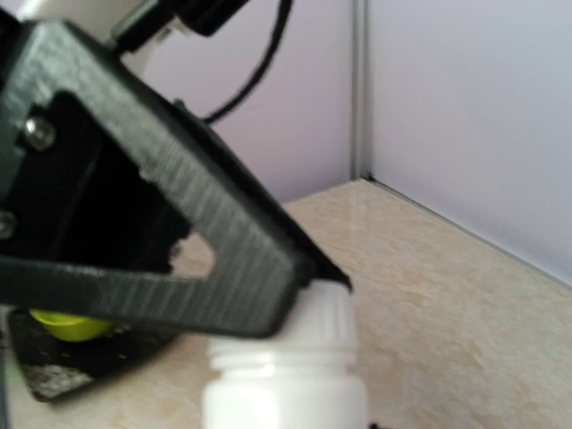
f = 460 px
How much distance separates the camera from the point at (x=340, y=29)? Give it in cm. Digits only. 83.0
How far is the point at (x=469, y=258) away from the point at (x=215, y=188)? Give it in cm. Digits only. 65.5
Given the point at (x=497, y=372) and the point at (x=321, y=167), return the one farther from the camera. point at (x=321, y=167)
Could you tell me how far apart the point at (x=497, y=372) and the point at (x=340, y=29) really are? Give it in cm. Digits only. 65.4
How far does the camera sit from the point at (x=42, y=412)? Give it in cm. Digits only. 44.5
